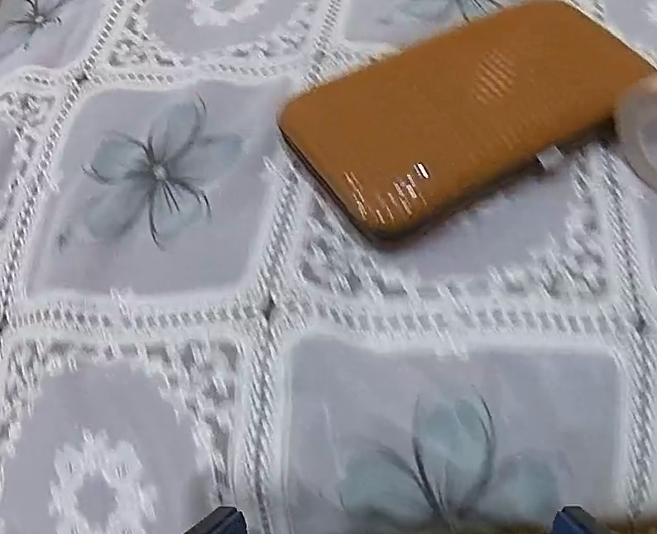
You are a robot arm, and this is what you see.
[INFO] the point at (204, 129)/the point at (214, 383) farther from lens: The point at (204, 129)
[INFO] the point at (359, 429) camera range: 18 centimetres
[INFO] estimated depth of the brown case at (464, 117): 22 centimetres
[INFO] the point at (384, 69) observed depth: 24 centimetres
